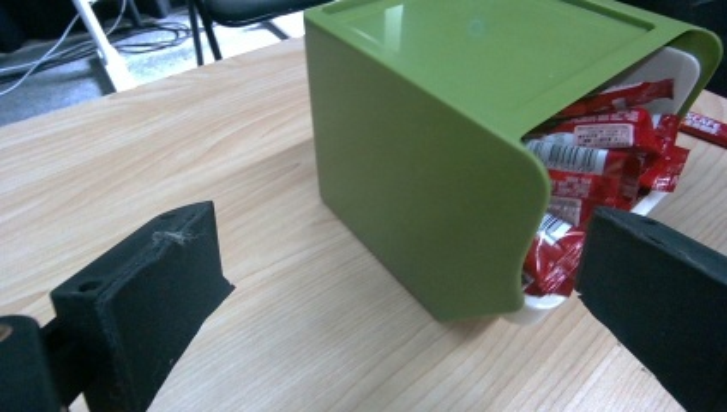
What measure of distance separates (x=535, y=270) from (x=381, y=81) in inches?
3.67

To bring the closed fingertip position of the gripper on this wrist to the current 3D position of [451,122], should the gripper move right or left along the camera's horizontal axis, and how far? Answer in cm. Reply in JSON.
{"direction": "right", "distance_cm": 2.0}

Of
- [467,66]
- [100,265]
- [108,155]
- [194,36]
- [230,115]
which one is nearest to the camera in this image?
[100,265]

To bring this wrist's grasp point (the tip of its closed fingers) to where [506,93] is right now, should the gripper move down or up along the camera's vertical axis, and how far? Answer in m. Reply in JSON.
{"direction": "up", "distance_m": 0.047}

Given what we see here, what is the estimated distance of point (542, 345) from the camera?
0.658ft

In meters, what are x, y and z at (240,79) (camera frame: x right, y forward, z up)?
(-0.119, 0.363, 0.123)

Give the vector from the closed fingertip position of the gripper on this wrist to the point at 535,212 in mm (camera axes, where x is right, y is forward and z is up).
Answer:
(43, 3, 5)

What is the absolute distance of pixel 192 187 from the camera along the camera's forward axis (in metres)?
0.269

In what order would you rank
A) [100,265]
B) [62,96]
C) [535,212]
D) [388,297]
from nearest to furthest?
[100,265] < [535,212] < [388,297] < [62,96]

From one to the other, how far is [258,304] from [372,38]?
15.3 cm

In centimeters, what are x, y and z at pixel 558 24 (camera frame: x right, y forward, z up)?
(9.2, 17.3, 8.5)

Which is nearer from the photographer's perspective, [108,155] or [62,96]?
[108,155]

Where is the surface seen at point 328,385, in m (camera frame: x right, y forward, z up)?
(-0.017, 0.185, -0.090)

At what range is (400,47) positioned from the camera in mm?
157

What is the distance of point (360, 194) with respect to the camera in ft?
0.679

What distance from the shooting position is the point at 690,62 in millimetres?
167

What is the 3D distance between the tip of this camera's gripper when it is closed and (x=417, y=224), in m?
0.063

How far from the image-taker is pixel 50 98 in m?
1.410

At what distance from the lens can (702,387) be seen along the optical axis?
6.2 cm

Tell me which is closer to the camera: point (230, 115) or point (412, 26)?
point (412, 26)

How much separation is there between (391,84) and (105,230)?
0.708 feet

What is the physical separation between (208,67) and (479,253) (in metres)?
0.344

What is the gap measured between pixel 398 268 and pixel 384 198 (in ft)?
0.159

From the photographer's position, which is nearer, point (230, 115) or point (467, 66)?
point (467, 66)

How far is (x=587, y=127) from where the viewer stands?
181 mm

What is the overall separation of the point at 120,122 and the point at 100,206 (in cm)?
9.6

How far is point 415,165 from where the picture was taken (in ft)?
0.503
